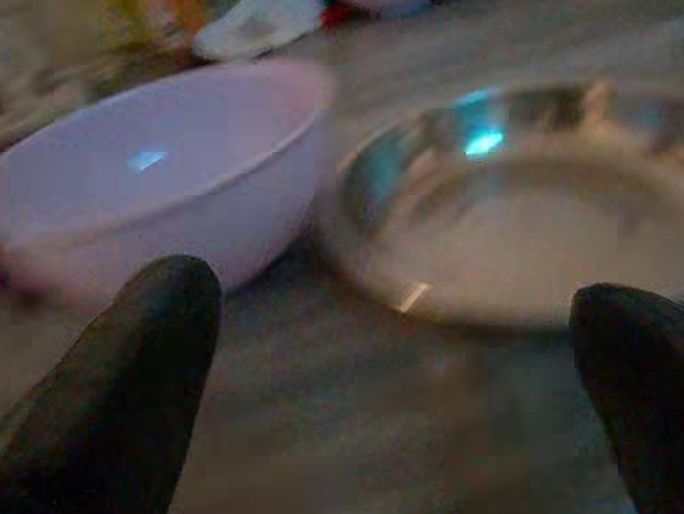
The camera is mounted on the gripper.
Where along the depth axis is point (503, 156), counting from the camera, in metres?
0.228 metres.
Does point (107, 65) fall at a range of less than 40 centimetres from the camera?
Nope.
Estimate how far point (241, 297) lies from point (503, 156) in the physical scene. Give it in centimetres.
12.2 centimetres.
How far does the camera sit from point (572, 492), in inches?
4.8 inches.
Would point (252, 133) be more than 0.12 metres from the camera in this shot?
Yep.
